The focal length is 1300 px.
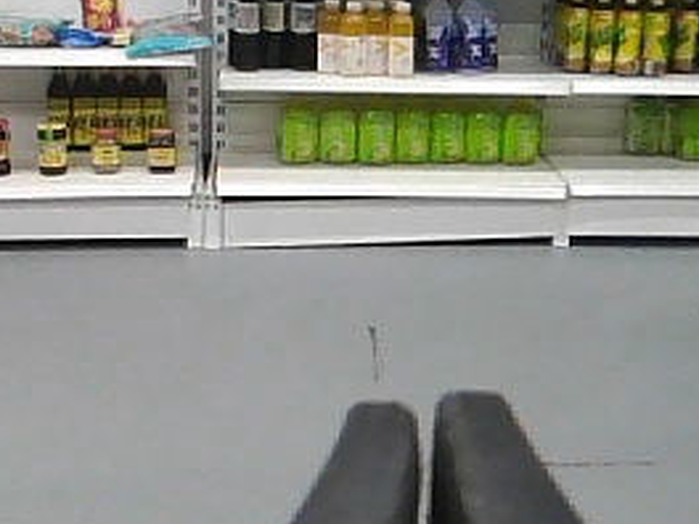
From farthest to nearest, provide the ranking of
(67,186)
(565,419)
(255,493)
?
(67,186) > (565,419) > (255,493)

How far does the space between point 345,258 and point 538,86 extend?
646mm

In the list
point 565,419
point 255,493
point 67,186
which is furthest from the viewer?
point 67,186

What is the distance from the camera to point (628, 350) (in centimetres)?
262.3

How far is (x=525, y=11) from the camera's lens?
3.442 metres

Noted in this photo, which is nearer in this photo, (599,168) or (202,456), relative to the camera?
(202,456)

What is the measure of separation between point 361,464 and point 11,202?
309.4cm

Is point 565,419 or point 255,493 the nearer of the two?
point 255,493

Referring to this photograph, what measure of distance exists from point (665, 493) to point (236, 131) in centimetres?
176.3

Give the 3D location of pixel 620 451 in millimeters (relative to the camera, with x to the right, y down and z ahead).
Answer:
(457, 318, 2210)

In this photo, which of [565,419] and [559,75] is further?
[559,75]

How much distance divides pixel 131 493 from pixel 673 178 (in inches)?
71.68

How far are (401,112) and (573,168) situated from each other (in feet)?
1.601

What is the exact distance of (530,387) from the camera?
8.016 ft

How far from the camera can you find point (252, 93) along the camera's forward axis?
134.44 inches

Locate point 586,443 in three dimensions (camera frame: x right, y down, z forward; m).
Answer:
(0.403, 0.307, 2.230)

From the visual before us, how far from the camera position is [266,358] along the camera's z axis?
254.4 cm

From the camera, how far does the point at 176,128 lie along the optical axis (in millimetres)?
3474

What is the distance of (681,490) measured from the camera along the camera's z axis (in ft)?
6.827

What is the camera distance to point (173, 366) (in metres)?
2.508

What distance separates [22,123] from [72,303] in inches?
31.15

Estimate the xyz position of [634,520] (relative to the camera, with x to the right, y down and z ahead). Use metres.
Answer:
(0.431, 0.389, 1.996)

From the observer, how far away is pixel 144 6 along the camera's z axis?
3373mm
